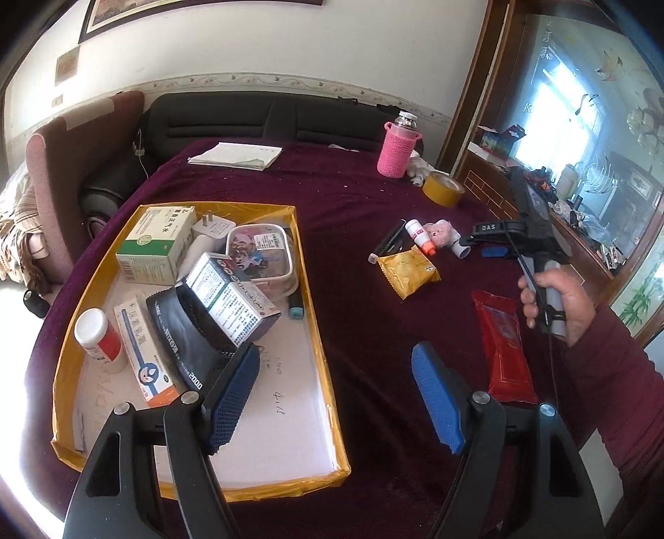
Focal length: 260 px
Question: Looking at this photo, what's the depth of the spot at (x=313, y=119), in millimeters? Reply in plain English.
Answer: From the lens, the spot at (x=313, y=119) is about 1299 mm away.

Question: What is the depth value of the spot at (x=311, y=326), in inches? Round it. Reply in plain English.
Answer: In camera coordinates, the spot at (x=311, y=326) has a depth of 9 in.

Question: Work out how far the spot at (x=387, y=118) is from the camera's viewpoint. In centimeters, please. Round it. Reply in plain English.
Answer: The spot at (x=387, y=118) appears at a camera distance of 141 cm.

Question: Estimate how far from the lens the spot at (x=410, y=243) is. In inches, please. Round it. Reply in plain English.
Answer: The estimated depth of the spot at (x=410, y=243) from the camera is 16 in.

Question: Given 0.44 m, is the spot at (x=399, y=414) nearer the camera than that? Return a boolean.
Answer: True

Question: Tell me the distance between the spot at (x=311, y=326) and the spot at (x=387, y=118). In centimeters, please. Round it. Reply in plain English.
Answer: Between the spot at (x=311, y=326) and the spot at (x=387, y=118), the distance is 168 cm.

